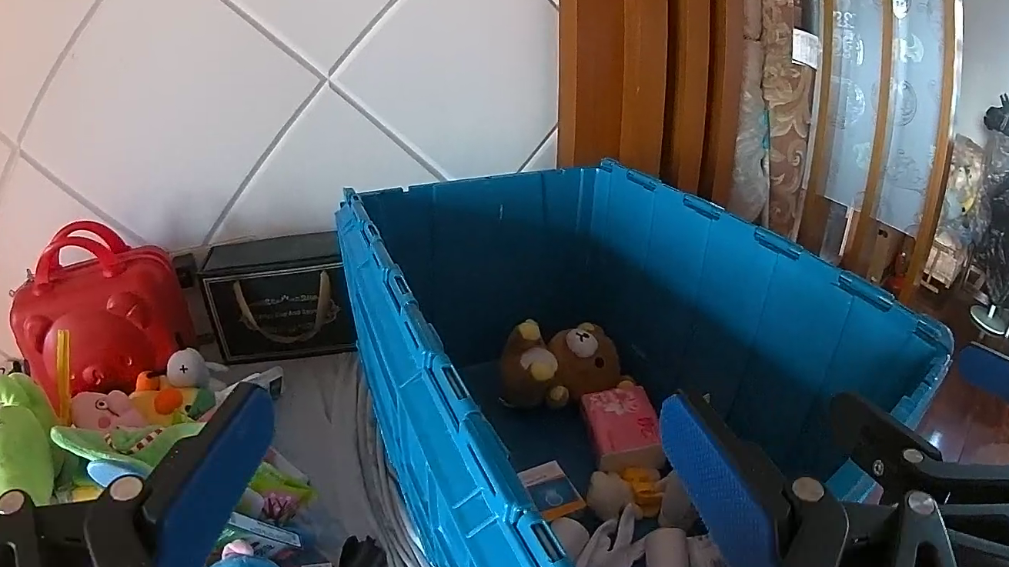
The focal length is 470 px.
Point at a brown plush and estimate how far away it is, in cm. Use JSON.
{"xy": [526, 365], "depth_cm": 58.6}
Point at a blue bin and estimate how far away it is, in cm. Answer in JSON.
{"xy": [706, 303], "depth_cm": 50.7}
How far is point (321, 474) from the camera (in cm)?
49.9
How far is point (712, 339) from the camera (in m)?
0.50
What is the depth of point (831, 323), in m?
0.34
